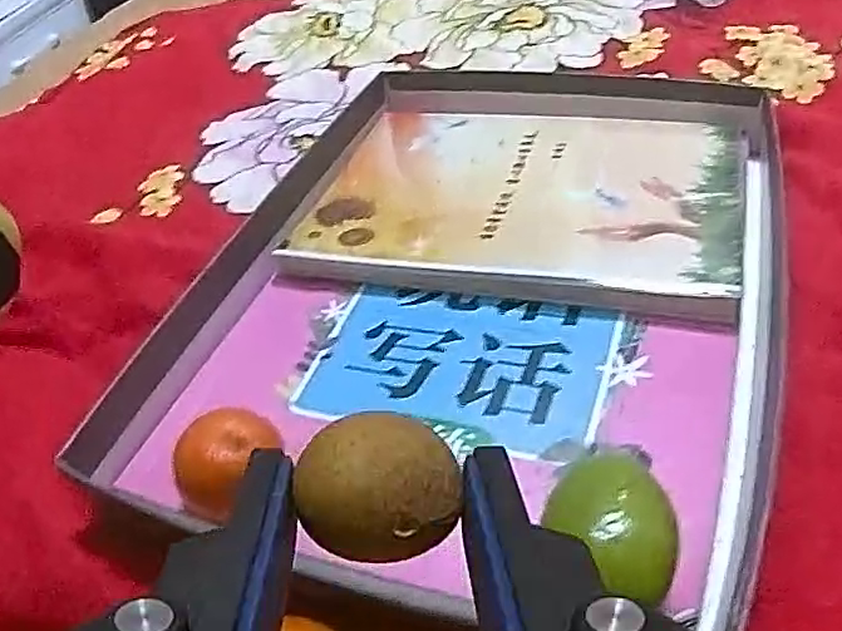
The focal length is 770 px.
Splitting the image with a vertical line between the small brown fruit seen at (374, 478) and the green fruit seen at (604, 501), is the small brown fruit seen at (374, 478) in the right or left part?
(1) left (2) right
(1)

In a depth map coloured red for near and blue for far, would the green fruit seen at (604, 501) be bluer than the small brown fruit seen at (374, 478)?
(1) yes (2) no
(1)

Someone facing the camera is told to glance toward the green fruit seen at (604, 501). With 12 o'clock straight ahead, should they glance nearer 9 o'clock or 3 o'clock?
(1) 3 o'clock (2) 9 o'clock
(2)

